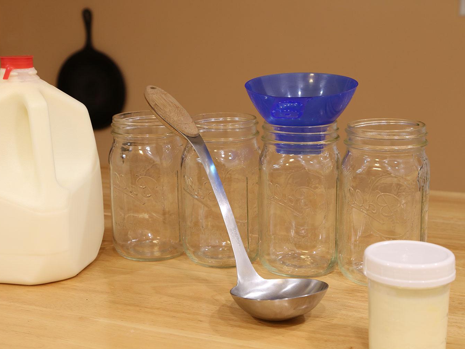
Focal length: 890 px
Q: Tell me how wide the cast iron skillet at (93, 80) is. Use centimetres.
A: 16.7 centimetres or so.
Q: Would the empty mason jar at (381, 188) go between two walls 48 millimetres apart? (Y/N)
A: N
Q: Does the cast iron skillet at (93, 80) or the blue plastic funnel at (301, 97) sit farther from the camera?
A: It would be the cast iron skillet.
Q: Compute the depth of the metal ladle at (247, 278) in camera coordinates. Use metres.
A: Depth: 0.937 metres.
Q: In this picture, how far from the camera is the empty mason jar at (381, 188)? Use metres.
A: I'd estimate 0.979 metres.
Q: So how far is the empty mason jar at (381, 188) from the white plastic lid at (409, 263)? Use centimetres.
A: Around 19.9 centimetres.
